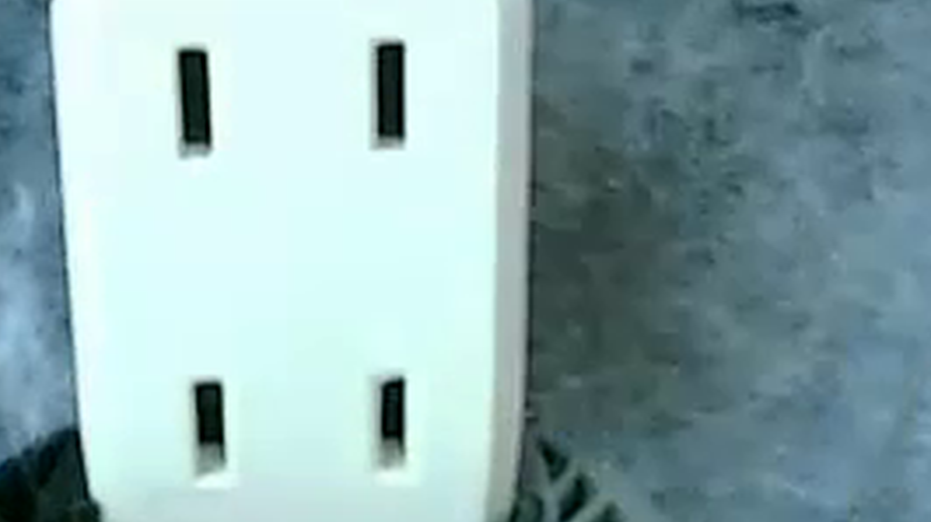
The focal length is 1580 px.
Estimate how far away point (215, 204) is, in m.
0.108
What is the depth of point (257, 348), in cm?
11.2
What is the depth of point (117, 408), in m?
0.115
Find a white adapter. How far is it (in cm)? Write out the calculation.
Pixel: (295, 103)
Edges: (71, 304), (523, 304)
Size in pixels = 523 − 71 = 452 px
Actual size ≈ 3.2 cm
Distance = focal length × actual size ÷ size in pixels = 1580 × 3.2 ÷ 452 = 11.2 cm
